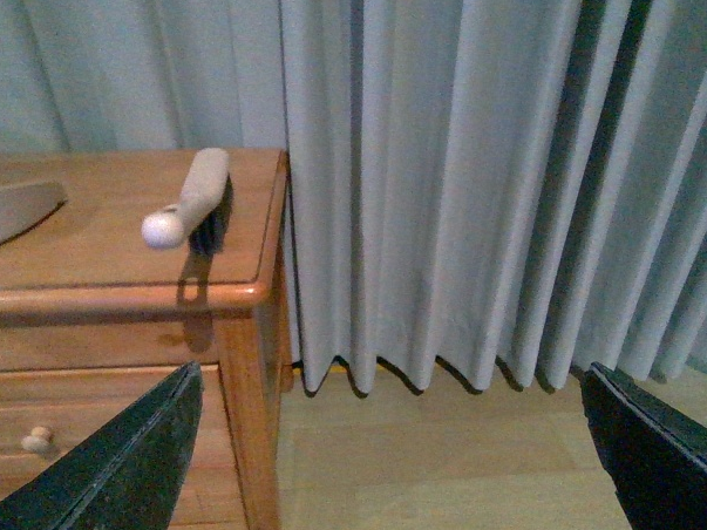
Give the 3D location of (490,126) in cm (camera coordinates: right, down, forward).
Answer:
(21.7, -22.0, 74.3)

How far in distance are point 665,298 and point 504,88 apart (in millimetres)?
523

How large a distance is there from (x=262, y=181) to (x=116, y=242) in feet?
0.703

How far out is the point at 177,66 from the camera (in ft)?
2.230

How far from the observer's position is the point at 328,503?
0.785 meters

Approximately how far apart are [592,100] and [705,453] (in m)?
0.728

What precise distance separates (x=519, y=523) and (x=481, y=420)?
0.218 m

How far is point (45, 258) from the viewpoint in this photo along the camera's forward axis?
45.5 centimetres

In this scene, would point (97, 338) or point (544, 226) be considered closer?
point (97, 338)

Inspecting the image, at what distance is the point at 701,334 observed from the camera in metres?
1.017

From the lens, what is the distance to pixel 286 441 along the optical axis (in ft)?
2.947

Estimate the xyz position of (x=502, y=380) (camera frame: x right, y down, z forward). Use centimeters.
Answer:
(33.3, 25.9, 103.9)

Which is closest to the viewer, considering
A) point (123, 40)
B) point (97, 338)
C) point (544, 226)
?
point (97, 338)

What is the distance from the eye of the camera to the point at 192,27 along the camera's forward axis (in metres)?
0.654

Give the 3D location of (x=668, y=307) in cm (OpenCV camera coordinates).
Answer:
(61.2, 8.3, 89.9)

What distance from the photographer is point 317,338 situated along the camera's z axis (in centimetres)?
89.8

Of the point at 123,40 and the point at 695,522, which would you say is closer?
the point at 695,522

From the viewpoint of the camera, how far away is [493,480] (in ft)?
2.718

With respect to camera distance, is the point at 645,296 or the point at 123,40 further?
the point at 645,296

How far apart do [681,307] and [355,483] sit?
29.17 inches

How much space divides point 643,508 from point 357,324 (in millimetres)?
810

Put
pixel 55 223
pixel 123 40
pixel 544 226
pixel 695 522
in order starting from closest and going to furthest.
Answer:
1. pixel 695 522
2. pixel 55 223
3. pixel 123 40
4. pixel 544 226

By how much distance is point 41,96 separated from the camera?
2.190ft
